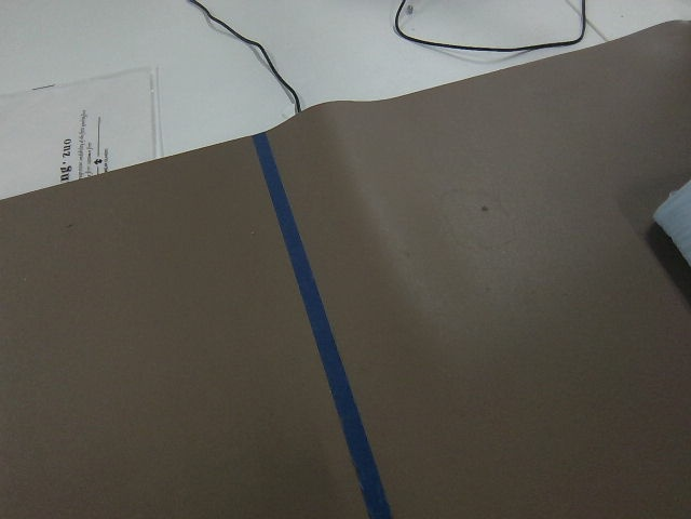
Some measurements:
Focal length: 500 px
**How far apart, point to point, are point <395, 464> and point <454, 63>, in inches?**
17.9 in

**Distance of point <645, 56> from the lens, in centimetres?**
38.3 cm

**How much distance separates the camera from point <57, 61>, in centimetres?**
58.6 cm

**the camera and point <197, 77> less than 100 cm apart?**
Yes

